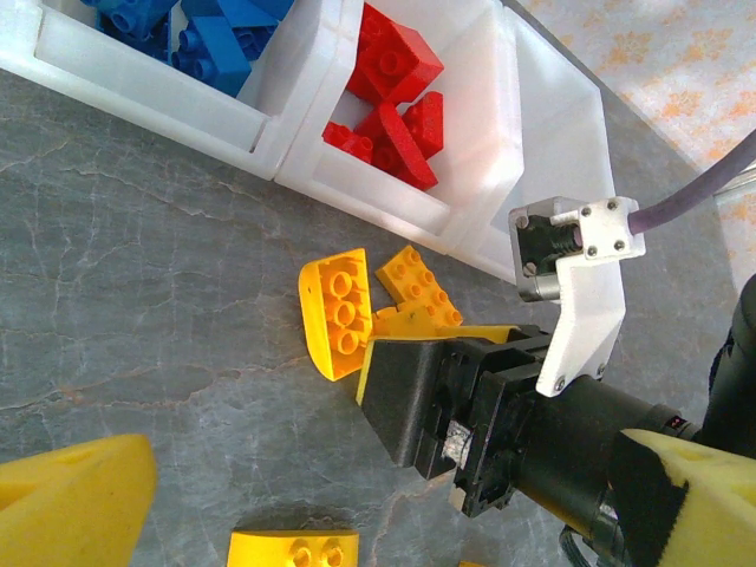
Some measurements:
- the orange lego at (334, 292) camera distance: 0.24 m.
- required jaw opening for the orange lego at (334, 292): 0.03 m.
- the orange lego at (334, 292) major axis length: 0.06 m.
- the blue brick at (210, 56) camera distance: 0.23 m.
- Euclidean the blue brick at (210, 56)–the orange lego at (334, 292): 0.13 m.
